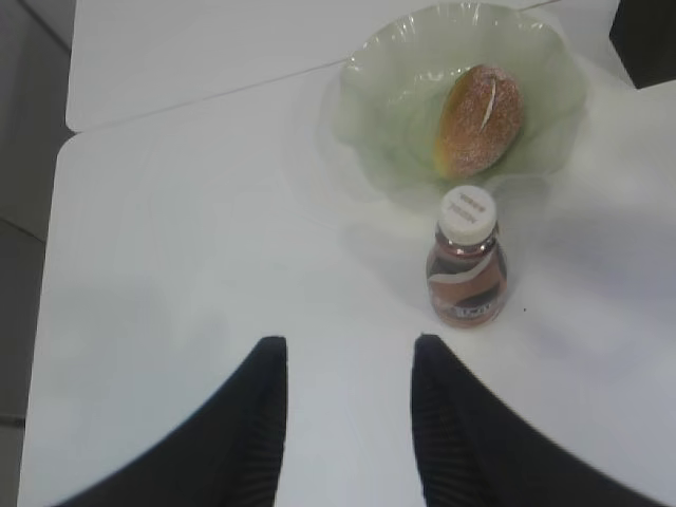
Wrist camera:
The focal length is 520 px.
breadth of the bottle cap = 3.0cm.
the bottle cap or the green plate farther away = The green plate.
